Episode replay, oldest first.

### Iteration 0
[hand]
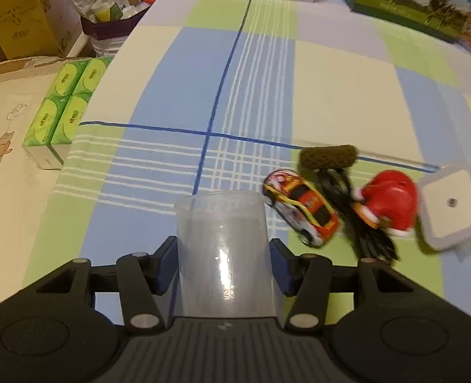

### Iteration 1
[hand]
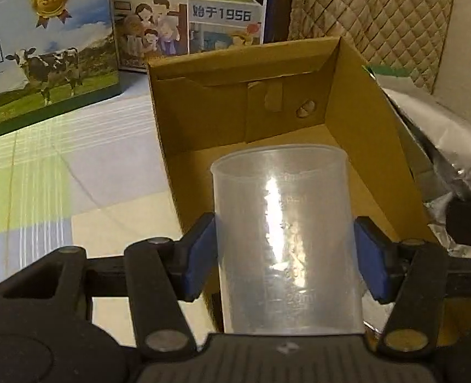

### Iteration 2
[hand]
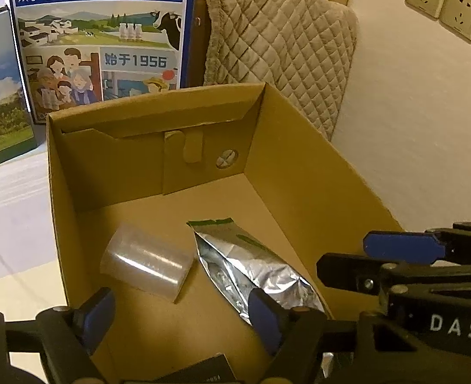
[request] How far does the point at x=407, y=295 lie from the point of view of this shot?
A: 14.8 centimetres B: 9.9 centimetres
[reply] B
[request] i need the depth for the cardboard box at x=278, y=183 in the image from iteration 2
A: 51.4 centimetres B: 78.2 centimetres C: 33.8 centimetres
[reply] C
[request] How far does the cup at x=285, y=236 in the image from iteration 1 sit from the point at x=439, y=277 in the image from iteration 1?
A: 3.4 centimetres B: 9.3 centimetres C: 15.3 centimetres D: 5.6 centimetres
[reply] D
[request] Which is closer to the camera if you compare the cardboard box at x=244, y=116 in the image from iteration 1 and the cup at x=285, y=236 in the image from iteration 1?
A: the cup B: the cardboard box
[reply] A
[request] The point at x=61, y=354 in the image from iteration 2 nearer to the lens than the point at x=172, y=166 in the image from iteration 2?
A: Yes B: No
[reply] A
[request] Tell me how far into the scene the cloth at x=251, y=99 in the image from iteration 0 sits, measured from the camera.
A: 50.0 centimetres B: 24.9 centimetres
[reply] B
